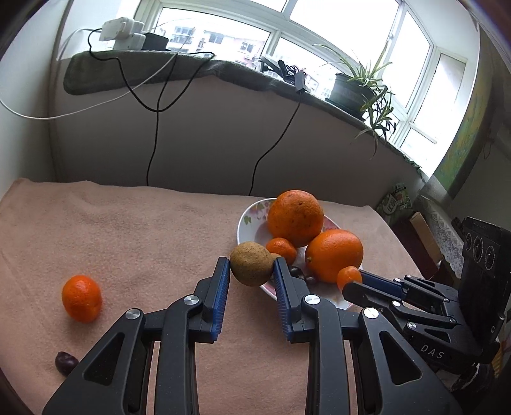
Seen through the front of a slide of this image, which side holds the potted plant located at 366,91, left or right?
right
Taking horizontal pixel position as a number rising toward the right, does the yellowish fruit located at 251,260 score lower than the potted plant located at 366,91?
yes
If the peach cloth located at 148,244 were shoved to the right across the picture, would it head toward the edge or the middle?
the middle
